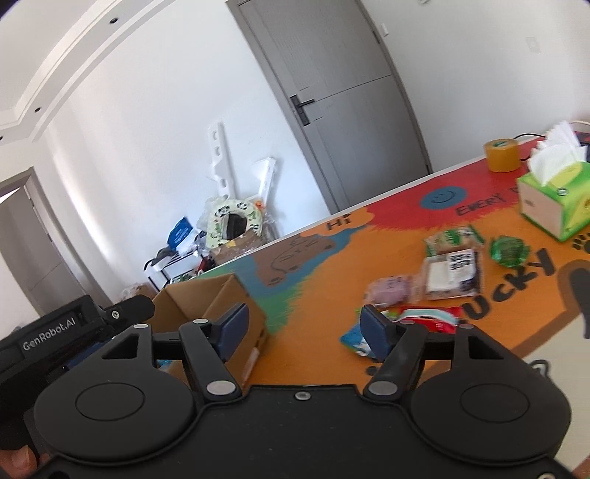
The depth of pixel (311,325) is 33.5 centimeters.
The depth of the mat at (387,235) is 43.7 centimeters.
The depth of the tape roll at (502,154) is 41.2 centimeters.
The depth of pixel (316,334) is 31.6 centimeters.
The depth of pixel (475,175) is 47.1 centimeters.
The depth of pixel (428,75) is 120.2 centimeters.
